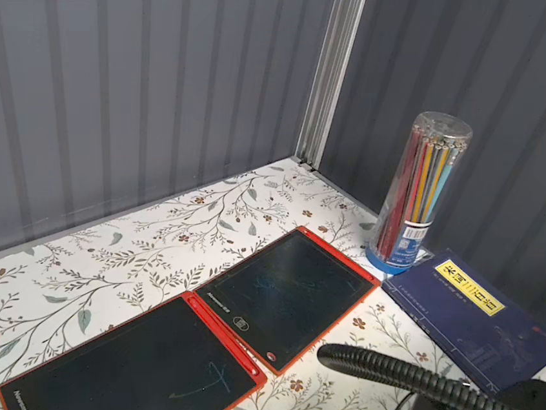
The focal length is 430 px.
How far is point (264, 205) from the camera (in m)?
0.693
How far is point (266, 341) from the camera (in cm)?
48.4
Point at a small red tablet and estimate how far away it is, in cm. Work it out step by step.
Pixel: (292, 290)
Opposite edges: (256, 252), (327, 331)
Span in pixels = sqrt((327 - 256)^2 + (331 - 252)^2) = 106 px
Real span: about 13.8 cm
Distance from the camera = focal length * real span / span in pixels = 430 * 13.8 / 106 = 56.0 cm
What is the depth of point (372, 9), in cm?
69.7
